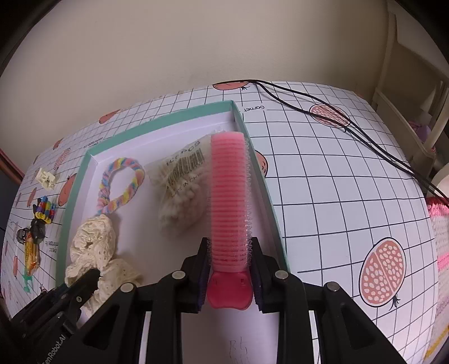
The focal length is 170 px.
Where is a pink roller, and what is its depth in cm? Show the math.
Pixel: (229, 289)
Edges: (211, 220), (248, 220)
Apparent size = 248 - 211 = 37 px
Real size: about 2.0 cm
Depth = focal length * real size / apparent size = 170 * 2.0 / 37 = 9.2 cm
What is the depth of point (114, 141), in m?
0.196
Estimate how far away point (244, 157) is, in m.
0.094
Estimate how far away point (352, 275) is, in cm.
10.4
